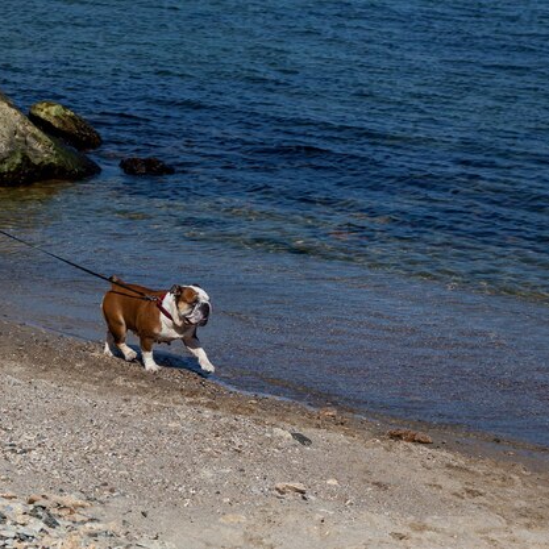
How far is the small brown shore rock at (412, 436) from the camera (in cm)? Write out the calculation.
Edge pixels: (387, 433), (432, 440)
Actual span ≈ 39.7 cm
Apparent span = √((432 - 387)² + (440 - 433)²) = 46 px
Focal length ≈ 1240 px
Depth = focal length × actual span / apparent span = 1240 × 39.7 / 46 = 1070.2 cm
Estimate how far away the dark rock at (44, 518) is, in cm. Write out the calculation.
Edge pixels: (32, 507), (58, 525)
Actual span ≈ 19.3 cm
Apparent span = √((58 - 32)² + (525 - 507)²) = 32 px
Depth = focal length × actual span / apparent span = 1240 × 19.3 / 32 = 747.9 cm
